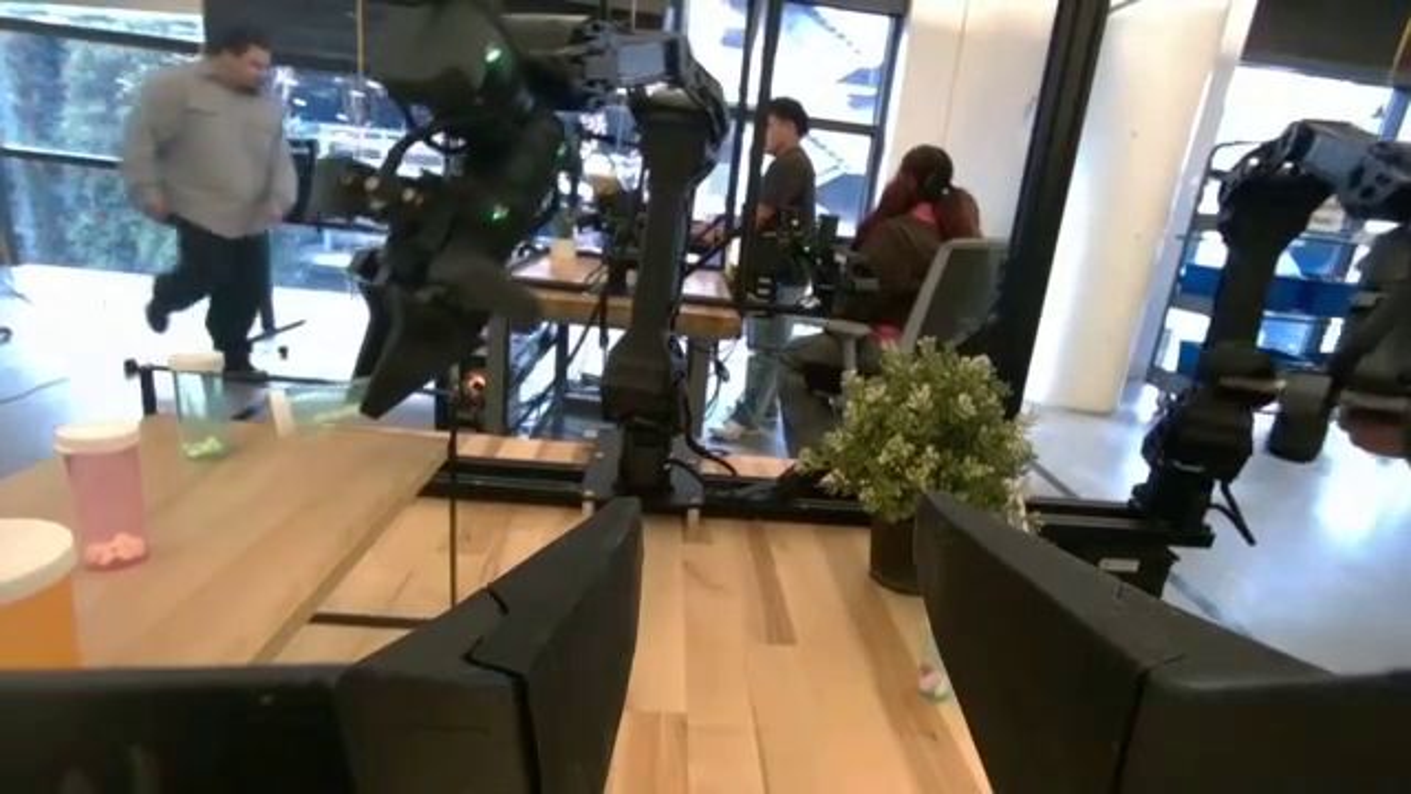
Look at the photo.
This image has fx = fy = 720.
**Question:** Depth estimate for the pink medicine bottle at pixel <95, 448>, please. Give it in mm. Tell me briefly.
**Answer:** 291 millimeters.

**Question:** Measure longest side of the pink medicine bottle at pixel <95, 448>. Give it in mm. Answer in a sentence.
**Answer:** I make the pink medicine bottle at pixel <95, 448> about 64 millimeters.

